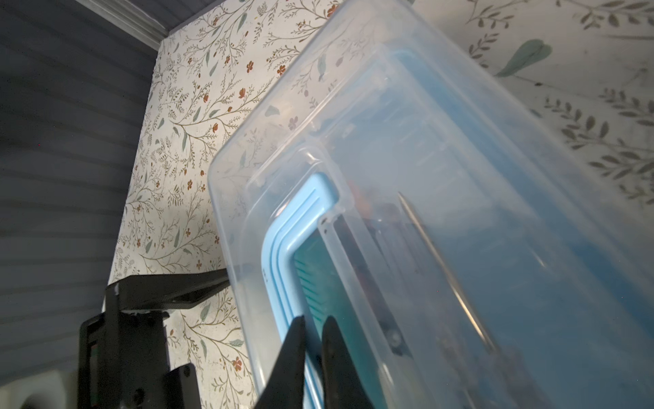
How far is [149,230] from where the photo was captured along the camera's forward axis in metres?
0.467

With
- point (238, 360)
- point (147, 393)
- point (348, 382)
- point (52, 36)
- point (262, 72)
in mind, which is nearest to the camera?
point (348, 382)

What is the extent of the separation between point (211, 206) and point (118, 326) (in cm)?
22.7

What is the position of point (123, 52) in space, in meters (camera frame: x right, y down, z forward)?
(-0.480, -0.345, 0.575)

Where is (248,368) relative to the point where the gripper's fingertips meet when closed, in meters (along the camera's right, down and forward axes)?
(-0.078, 0.136, 0.176)

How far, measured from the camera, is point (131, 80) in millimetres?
594

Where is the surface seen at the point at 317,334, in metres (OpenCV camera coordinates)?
(0.001, 0.054, 0.097)

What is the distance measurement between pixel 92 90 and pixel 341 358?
760mm

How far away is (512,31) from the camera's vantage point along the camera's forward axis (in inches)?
6.77

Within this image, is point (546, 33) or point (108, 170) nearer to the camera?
point (546, 33)

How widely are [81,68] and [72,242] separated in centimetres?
37.5

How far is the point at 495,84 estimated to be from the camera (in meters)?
0.172

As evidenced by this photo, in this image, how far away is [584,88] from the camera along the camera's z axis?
5.75 inches

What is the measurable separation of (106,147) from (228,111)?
16.61 inches

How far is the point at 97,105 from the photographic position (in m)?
0.545

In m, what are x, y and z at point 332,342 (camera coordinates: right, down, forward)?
(0.006, 0.047, 0.081)

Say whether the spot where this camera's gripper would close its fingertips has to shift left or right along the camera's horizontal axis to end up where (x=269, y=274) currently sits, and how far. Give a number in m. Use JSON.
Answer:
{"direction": "left", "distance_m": 0.021}

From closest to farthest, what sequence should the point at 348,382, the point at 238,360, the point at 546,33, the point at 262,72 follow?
the point at 348,382
the point at 546,33
the point at 238,360
the point at 262,72

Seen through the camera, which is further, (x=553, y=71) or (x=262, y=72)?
(x=262, y=72)

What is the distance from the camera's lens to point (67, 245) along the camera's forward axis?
0.527 meters

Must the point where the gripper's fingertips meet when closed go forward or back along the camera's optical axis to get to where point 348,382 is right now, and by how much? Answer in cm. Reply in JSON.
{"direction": "back", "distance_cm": 3.1}

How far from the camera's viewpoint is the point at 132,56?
1.933 ft

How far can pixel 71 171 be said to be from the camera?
519 mm

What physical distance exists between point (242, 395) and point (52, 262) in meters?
0.563

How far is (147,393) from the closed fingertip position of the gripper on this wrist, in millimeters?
128

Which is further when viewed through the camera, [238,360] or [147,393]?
[238,360]

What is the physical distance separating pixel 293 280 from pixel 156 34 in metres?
0.781
